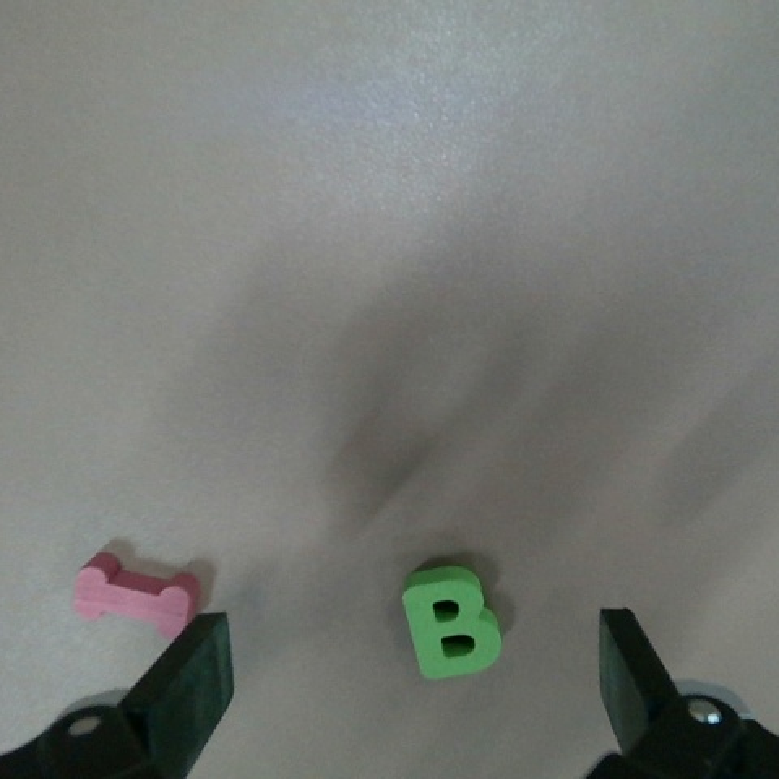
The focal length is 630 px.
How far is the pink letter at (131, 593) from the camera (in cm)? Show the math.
True span ≈ 3.3 cm
Edge pixels: (77, 580), (195, 610)
Apparent span = √((195 − 77)² + (610 − 580)²) = 122 px
Depth = focal length × true span / apparent span = 630 × 3.3 / 122 = 17.0 cm
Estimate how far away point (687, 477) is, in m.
0.180
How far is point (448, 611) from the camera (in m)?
0.185
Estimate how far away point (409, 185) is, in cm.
16.0
